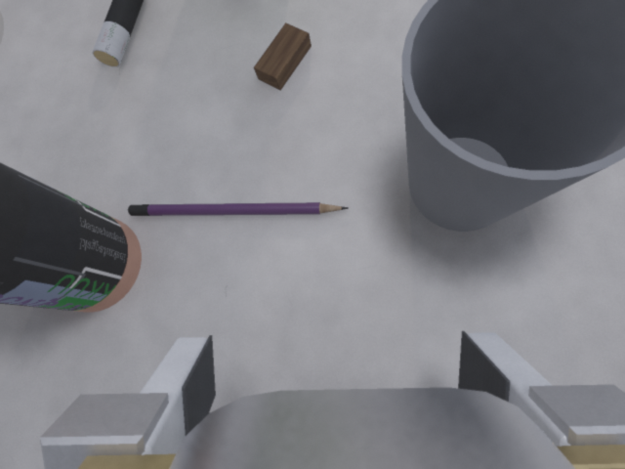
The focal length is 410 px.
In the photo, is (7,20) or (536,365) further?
(7,20)

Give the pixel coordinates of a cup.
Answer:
(510, 103)

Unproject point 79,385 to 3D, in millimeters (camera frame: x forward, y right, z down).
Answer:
(238, -137, 89)

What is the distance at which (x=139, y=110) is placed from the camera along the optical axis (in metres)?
0.28

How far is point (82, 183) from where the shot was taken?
10.76 inches

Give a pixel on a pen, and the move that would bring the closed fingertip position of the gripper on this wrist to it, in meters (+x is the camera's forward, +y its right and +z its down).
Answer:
[232,209], offset (0.113, -0.057, -0.058)

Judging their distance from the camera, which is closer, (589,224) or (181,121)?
(589,224)

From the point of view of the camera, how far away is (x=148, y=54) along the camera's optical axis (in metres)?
0.29

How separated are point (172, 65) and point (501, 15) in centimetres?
21.8

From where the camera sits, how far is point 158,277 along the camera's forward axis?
0.817 feet

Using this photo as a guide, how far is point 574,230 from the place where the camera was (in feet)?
0.73

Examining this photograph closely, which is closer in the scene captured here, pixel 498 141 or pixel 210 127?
pixel 498 141

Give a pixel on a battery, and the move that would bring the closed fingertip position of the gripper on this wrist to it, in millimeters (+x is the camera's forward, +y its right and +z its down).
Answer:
[116, 31], offset (149, -145, -184)

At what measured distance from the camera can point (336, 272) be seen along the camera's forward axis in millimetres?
236

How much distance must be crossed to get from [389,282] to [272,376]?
83 mm

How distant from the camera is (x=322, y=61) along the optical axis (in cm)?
27.3

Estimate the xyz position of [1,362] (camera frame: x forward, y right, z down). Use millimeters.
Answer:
(249, -191, 78)

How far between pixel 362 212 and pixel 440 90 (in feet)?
0.26

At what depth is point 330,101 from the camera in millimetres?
264

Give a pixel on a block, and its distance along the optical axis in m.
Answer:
[282,56], 0.262 m

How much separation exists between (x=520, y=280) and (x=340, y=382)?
0.11 metres
